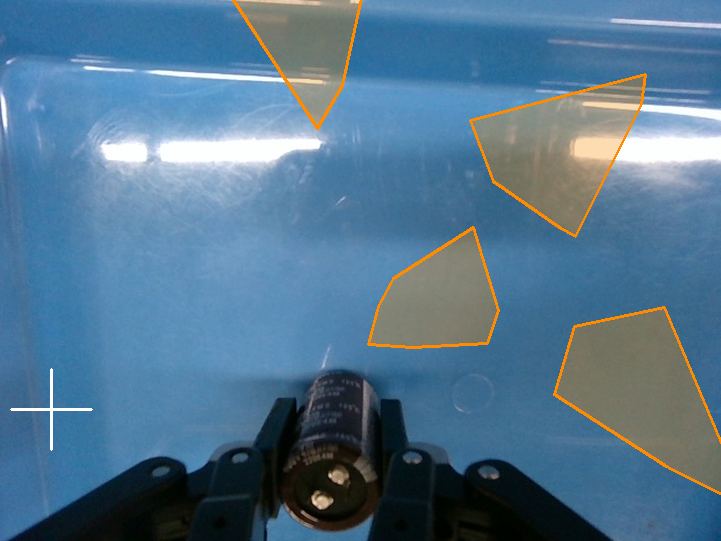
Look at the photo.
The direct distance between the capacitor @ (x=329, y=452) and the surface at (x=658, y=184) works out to one hundred thirty-eight millimetres.
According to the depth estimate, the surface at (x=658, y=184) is one hundred forty-seven millimetres from the camera.
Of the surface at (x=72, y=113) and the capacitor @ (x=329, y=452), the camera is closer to the capacitor @ (x=329, y=452).
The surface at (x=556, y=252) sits one hundred fifty-three millimetres from the camera.
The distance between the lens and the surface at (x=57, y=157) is one hundred forty-eight millimetres.
